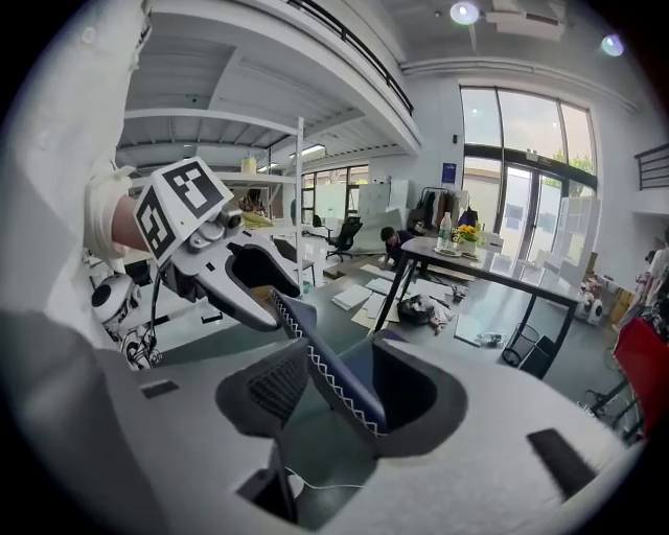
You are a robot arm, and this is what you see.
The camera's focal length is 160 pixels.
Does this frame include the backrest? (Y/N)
Y
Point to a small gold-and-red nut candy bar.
I don't see a small gold-and-red nut candy bar.
